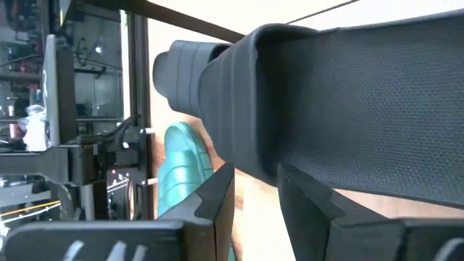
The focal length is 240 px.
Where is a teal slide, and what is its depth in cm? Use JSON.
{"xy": [185, 170], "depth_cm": 31.5}
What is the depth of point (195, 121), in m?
0.365
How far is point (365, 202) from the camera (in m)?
0.142
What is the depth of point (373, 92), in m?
0.110
